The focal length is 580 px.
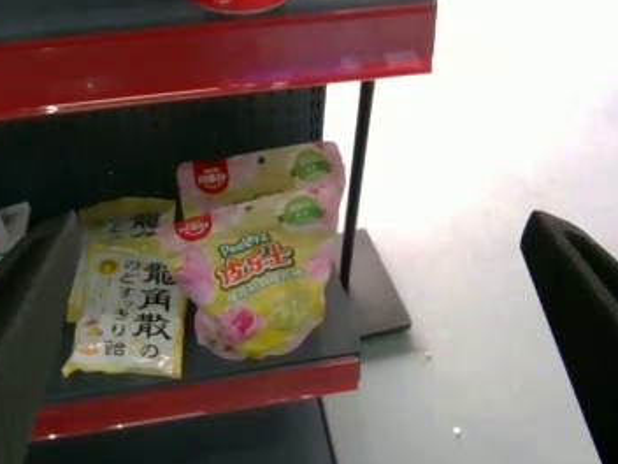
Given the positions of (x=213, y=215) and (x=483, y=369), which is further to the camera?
(x=483, y=369)

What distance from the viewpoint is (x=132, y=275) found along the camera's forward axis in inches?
27.56

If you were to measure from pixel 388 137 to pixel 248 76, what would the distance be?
1.457 metres

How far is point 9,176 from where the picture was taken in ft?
2.435

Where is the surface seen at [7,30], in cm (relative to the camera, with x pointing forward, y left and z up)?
(30.4, 16.2, 10.9)

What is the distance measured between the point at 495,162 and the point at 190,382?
52.18 inches

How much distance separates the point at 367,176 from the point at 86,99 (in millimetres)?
1363

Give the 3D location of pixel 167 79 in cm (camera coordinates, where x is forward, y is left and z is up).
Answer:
(32.6, 8.0, 8.6)

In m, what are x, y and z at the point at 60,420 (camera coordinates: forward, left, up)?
(0.614, 0.275, -0.210)

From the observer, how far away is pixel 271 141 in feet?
2.615

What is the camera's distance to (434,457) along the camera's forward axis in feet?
3.846

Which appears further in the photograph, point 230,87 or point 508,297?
point 508,297

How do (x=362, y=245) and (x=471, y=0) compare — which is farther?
(x=471, y=0)

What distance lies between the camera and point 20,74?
1.007 feet

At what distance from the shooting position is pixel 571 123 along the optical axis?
6.051 ft

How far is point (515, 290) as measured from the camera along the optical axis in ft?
4.740

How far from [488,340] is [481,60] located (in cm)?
104.8

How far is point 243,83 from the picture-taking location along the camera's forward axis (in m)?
0.336

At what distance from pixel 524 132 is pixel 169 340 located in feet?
4.817

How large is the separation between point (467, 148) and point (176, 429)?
1.182 metres

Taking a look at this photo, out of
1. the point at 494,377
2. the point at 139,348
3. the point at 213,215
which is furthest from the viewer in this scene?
the point at 494,377

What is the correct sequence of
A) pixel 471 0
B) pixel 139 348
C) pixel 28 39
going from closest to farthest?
pixel 28 39 < pixel 139 348 < pixel 471 0

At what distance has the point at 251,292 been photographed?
1.947 feet
